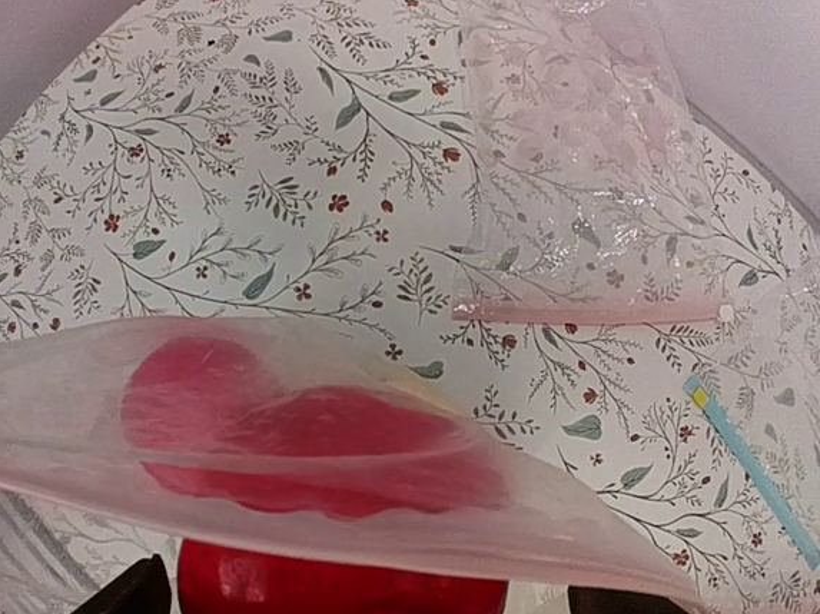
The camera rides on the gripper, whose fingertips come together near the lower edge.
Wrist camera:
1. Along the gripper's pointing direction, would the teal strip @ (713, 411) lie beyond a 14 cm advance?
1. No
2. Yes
2.
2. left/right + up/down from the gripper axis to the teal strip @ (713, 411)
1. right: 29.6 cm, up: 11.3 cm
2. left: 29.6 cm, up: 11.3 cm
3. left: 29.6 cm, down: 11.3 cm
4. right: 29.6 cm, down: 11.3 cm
4.
